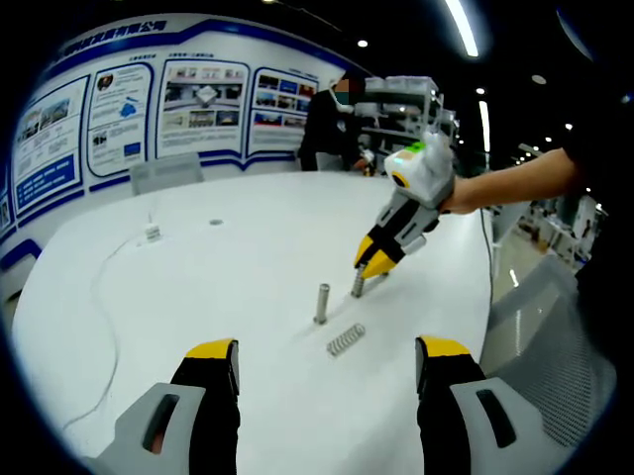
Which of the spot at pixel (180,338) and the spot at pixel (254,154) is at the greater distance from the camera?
spot at pixel (254,154)
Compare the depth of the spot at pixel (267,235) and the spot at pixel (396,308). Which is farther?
spot at pixel (267,235)
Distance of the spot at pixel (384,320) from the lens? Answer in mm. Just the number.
270
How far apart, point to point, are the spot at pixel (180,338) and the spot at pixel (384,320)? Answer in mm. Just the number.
269
